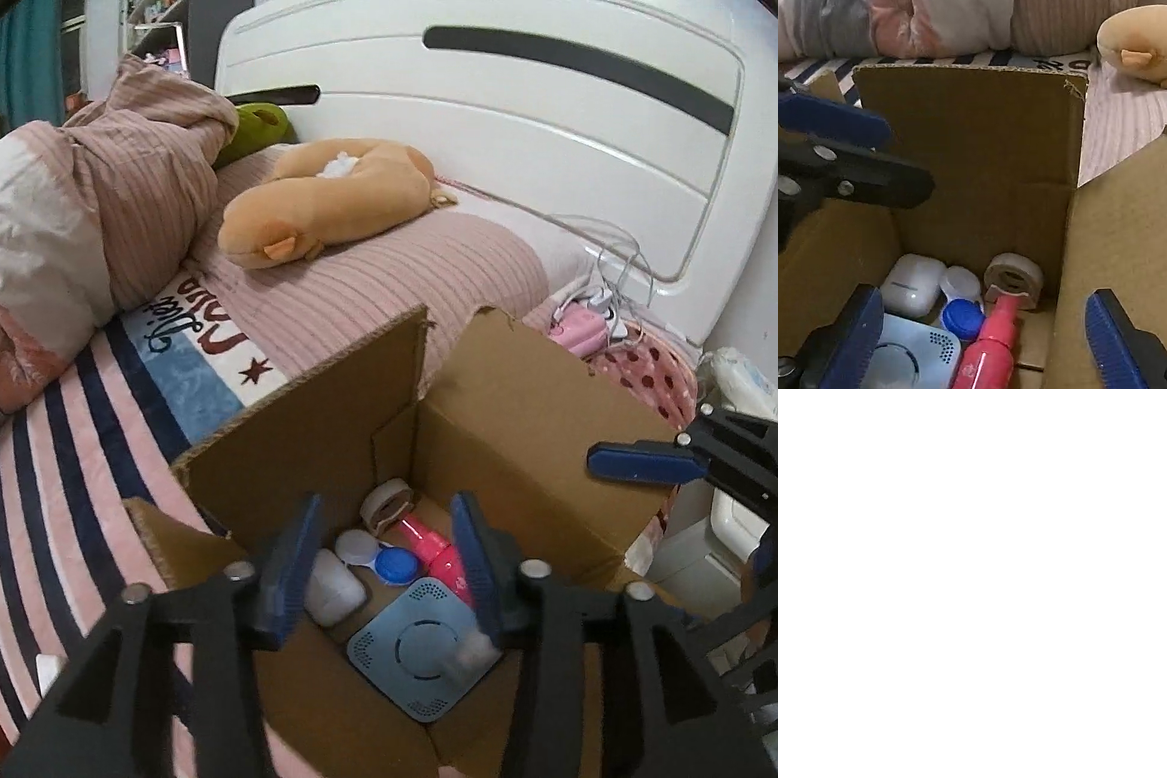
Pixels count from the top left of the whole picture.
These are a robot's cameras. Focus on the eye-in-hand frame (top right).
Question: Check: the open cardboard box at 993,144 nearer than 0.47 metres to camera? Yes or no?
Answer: Yes.

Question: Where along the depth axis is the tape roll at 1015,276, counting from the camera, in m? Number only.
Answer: 0.262

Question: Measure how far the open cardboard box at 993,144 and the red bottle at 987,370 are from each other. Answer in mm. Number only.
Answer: 131

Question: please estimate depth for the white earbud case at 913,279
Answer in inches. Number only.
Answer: 10.9

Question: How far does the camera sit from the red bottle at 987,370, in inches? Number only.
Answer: 8.3

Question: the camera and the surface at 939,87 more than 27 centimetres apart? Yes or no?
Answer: No.

